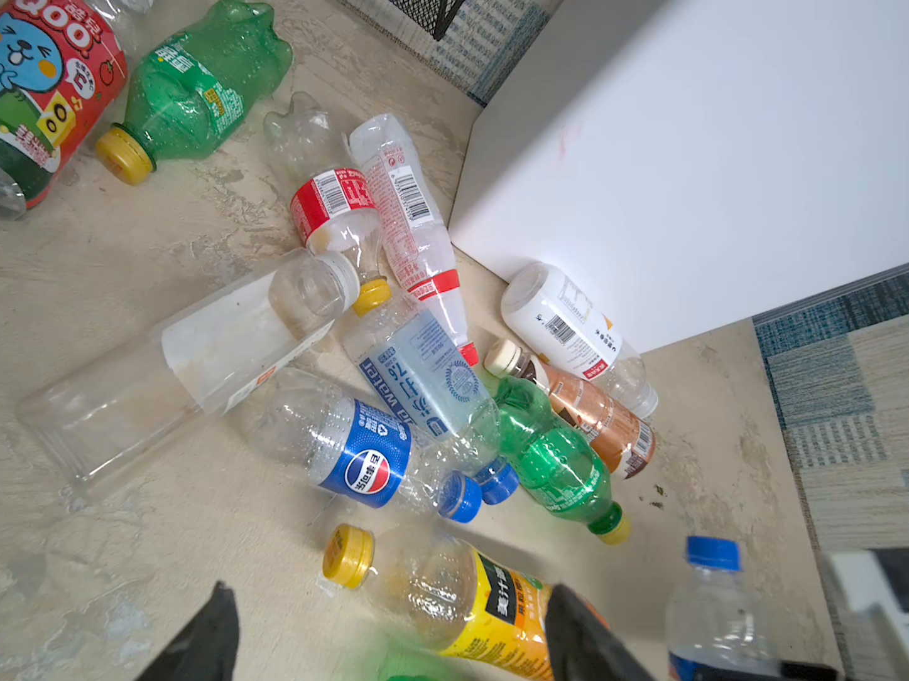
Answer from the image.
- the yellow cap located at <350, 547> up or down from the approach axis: Down
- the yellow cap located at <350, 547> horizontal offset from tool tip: 26 mm to the left
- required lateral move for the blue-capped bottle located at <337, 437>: Left
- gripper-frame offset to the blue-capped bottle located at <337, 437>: 33 mm to the left, 51 mm down, 130 mm forward
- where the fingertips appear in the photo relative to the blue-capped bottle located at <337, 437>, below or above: Below
